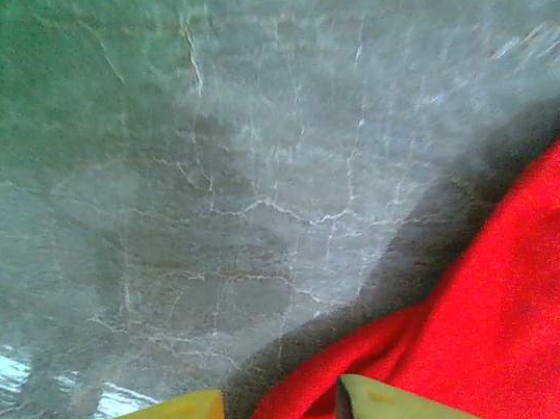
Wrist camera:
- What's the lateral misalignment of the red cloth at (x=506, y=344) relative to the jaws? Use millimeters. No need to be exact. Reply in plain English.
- 71 mm to the right, approximately.
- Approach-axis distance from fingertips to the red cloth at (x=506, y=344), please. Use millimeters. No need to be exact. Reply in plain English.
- Approximately 33 mm.
